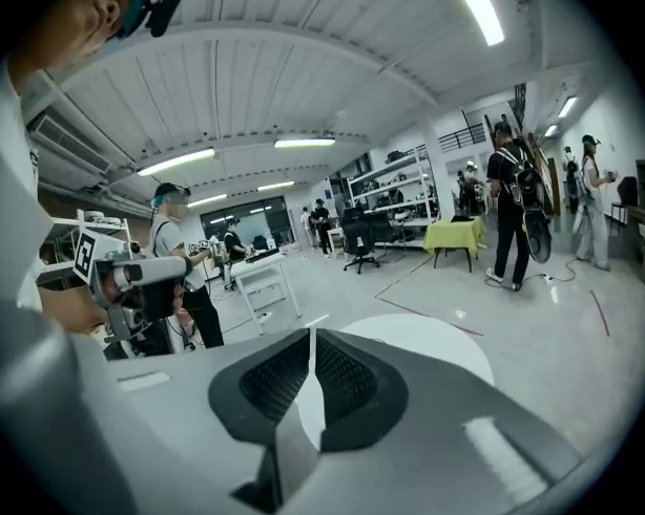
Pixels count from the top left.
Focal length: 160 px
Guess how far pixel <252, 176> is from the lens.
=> 451.3 cm
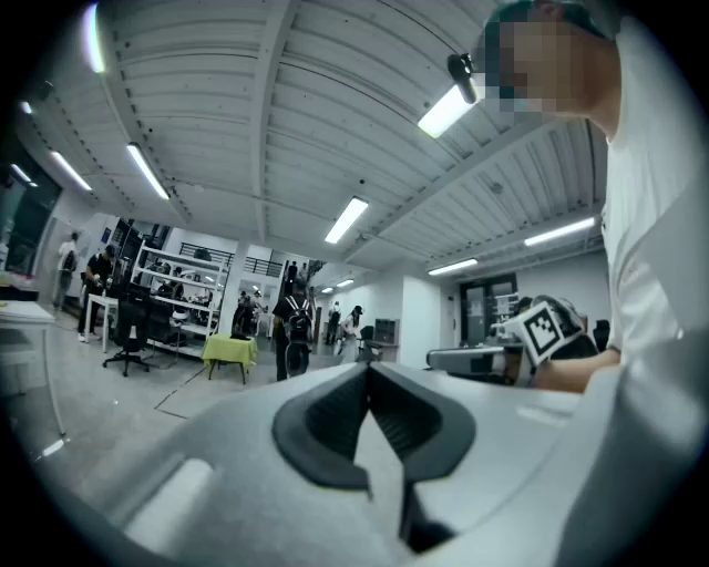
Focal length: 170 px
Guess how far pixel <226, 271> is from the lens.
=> 337.3 cm
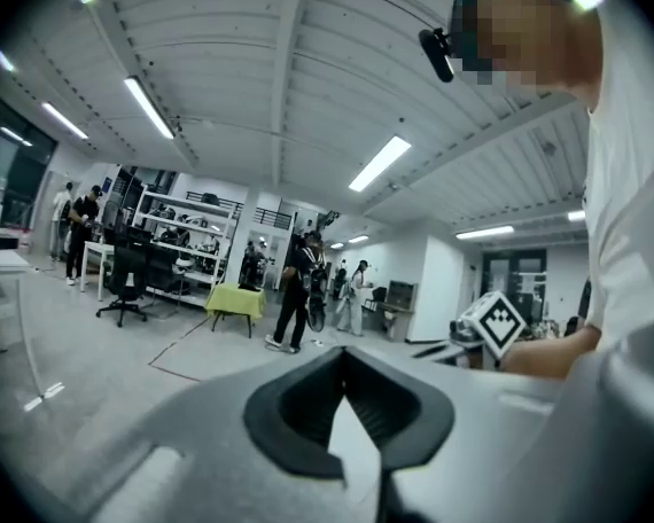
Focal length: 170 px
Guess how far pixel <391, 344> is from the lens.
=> 334.6 cm
